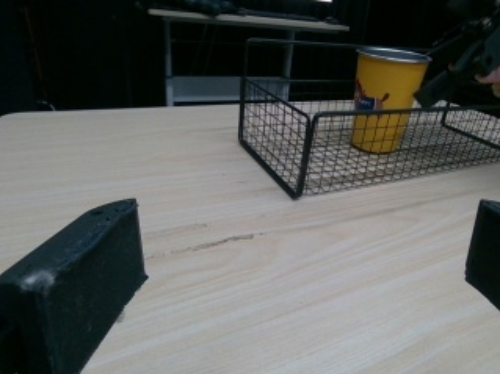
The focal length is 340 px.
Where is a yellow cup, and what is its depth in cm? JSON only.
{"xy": [391, 68], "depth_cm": 36.4}
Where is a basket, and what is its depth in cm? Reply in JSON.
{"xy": [478, 129], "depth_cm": 56.0}
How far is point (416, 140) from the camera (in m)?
0.486
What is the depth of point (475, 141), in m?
0.506
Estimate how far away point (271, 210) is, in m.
0.288
